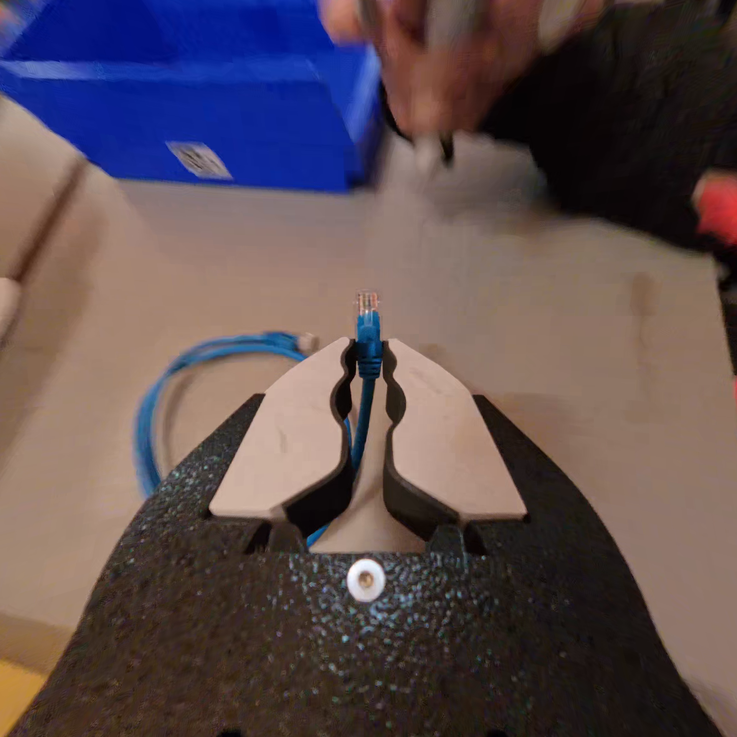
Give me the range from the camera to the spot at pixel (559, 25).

Around 116 mm.

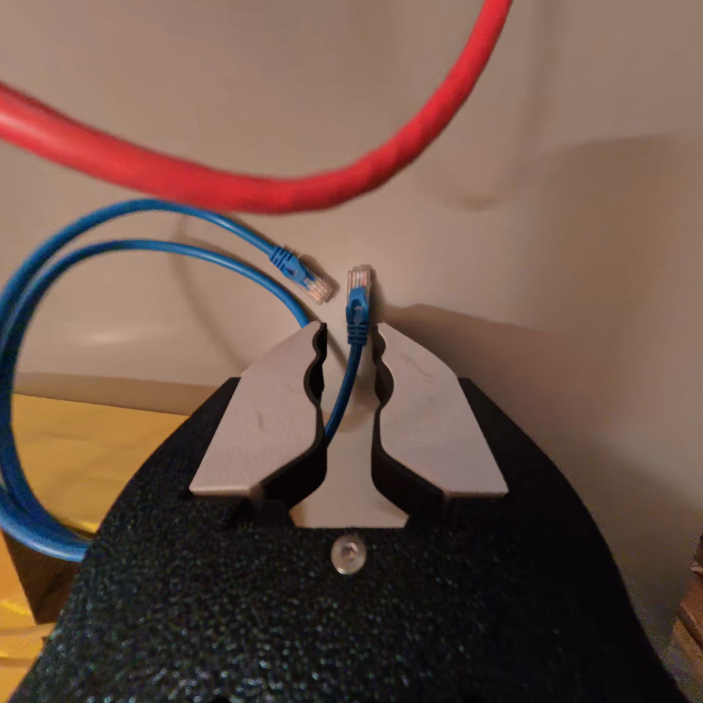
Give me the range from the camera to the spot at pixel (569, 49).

Around 115 mm.

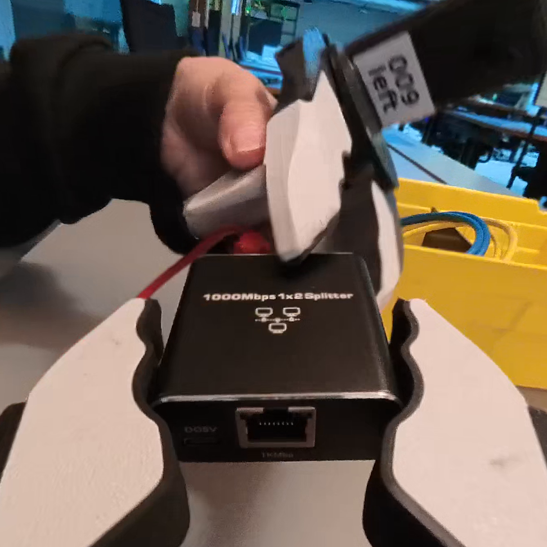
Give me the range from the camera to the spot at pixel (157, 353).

Around 120 mm.

